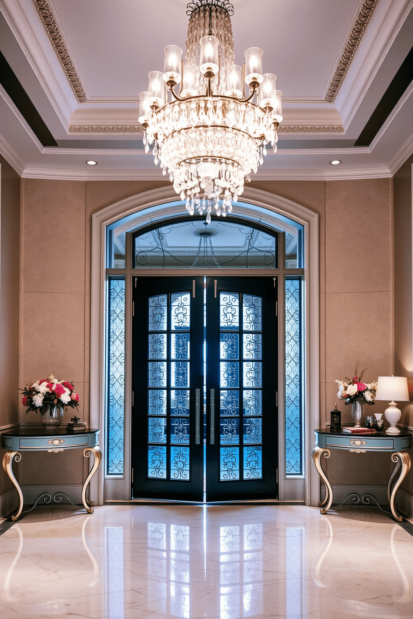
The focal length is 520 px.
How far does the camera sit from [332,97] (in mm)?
4734

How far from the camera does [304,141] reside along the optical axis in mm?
5078

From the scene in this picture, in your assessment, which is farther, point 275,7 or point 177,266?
point 177,266

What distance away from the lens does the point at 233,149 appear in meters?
3.28

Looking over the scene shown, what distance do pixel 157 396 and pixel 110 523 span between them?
1.44m

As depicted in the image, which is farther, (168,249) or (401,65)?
(168,249)

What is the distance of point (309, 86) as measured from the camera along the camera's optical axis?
4586mm

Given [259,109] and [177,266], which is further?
[177,266]

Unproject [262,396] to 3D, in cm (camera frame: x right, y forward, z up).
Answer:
(63, 580, -97)

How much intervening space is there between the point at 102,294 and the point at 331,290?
2.53 m

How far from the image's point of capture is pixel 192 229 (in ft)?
20.4

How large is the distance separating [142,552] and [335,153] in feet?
13.5

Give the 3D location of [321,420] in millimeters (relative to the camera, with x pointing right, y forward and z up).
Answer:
(1241, 5594, -1201)

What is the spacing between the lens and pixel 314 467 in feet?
18.2

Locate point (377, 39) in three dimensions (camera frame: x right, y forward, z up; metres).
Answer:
(1.23, 3.72, 1.94)

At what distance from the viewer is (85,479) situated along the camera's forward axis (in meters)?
5.53

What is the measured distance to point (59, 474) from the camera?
556cm

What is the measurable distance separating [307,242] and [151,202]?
179cm

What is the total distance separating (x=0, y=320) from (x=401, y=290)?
407cm

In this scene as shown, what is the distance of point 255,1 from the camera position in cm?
352

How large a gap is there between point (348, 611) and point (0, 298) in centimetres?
397
